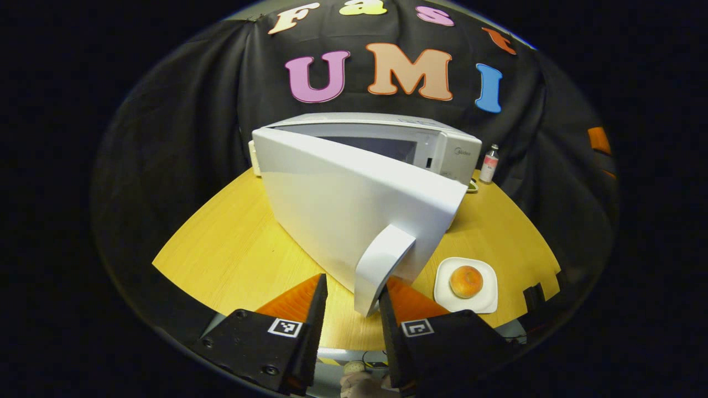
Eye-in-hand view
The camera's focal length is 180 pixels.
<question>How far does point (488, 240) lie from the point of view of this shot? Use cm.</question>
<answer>About 32.9cm.</answer>
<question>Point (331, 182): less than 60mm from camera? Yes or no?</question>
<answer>No.</answer>
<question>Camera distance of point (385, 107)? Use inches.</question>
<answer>About 24.0in.</answer>
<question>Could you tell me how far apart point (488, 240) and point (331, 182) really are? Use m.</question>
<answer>About 0.413m.</answer>
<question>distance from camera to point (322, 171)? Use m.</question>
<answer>About 0.145m.</answer>
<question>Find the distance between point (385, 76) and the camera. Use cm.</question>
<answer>About 50.4cm.</answer>
